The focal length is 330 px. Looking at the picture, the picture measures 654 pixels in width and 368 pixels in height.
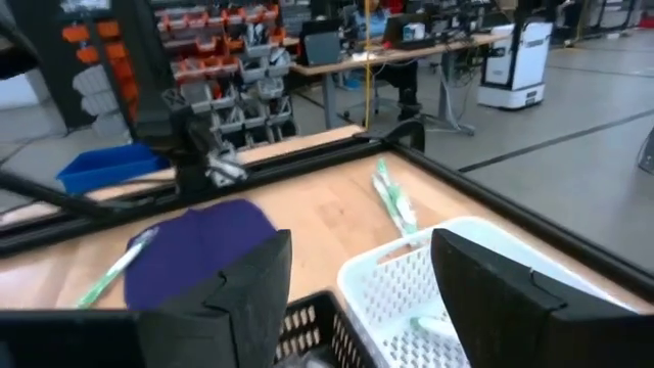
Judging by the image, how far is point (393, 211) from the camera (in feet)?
1.526

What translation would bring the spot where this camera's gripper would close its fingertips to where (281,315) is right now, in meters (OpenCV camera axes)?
(-0.023, 0.017, -0.020)

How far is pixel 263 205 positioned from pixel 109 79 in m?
2.197

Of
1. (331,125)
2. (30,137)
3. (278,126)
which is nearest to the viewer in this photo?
(278,126)

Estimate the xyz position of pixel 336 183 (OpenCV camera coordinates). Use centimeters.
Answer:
(1.4, -0.3, 56.3)

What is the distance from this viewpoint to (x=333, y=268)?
385 mm

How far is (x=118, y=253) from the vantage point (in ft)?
1.470

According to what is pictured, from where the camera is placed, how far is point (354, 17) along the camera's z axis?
9.093 feet

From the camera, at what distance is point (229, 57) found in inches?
77.01

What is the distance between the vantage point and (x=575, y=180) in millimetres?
2037

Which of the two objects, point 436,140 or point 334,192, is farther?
point 436,140

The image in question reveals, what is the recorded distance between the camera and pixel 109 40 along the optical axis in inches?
81.09

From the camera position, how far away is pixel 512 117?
10.257 ft

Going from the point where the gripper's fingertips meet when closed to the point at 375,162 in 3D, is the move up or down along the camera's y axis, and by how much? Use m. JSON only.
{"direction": "up", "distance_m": 0.062}

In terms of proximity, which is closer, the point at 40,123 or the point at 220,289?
the point at 220,289

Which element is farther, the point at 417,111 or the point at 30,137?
the point at 30,137

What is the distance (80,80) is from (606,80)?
524.5cm

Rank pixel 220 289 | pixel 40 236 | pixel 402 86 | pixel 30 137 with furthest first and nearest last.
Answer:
pixel 30 137 > pixel 402 86 > pixel 40 236 > pixel 220 289

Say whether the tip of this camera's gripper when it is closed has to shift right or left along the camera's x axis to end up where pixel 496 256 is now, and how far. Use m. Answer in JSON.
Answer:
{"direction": "right", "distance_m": 0.032}

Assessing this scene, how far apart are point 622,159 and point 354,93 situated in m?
2.722

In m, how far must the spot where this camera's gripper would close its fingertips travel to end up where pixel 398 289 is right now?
0.201

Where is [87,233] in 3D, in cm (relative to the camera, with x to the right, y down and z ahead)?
(-36.2, 7.3, 48.8)

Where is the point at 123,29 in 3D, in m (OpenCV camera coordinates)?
(-0.271, -0.206, 0.430)

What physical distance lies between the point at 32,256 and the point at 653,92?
4698mm

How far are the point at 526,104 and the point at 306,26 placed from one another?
2.519 metres

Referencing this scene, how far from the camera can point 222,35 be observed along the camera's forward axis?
6.275 ft

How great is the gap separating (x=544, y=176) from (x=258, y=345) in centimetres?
249.4
